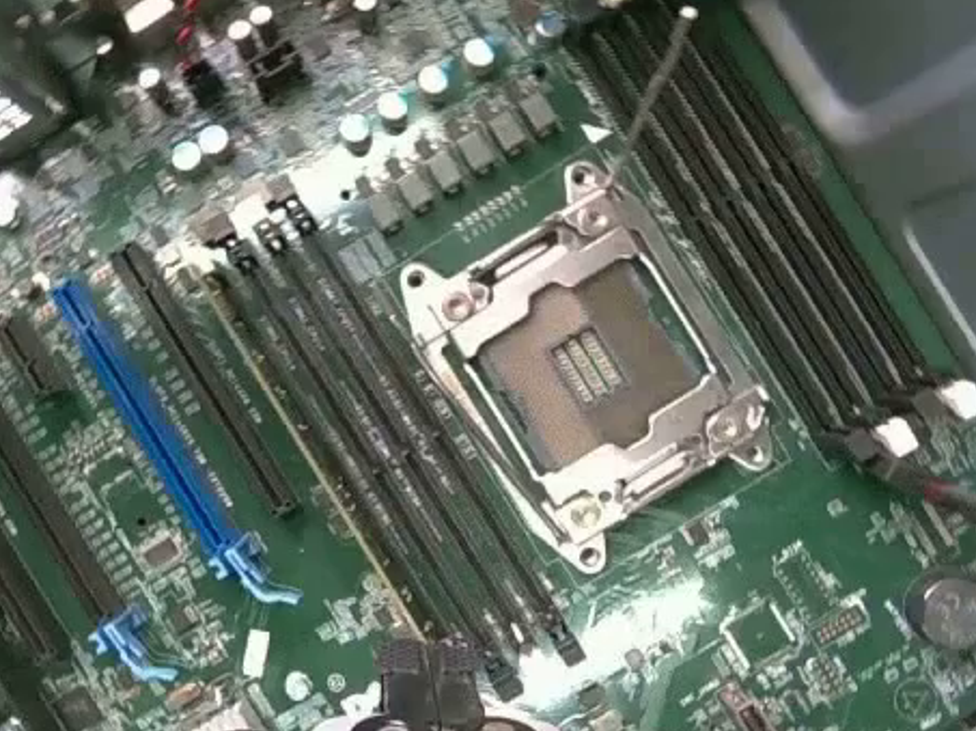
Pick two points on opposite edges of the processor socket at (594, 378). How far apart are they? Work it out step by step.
True span ≈ 8.3 cm
Endpoints: (510, 244), (667, 492)
Apparent span = √((667 − 510)² + (492 − 244)²) = 294 px
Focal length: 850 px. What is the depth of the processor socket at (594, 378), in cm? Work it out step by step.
Distance from the camera = focal length × true span / apparent span = 850 × 8.3 / 294 = 24.0 cm
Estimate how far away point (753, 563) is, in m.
0.245
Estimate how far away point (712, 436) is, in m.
0.239
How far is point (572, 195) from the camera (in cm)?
24.5
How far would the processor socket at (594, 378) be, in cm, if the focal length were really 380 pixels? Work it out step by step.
Distance from the camera = focal length × true span / apparent span = 380 × 8.3 / 294 = 10.7 cm
